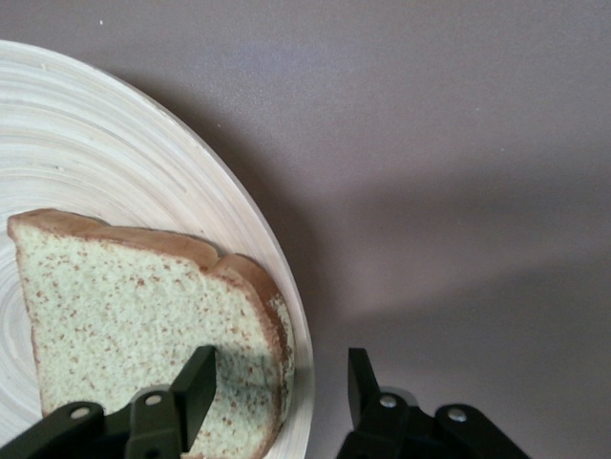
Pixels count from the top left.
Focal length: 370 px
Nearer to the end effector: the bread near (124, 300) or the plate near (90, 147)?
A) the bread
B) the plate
A)
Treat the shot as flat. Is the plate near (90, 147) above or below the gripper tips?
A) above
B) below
A)
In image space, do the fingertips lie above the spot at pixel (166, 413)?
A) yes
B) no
A)
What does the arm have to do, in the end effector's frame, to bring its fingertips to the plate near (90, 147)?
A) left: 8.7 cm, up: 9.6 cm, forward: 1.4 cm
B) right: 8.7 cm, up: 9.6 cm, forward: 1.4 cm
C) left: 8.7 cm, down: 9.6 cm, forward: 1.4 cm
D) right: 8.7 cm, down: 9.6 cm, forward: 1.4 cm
A)
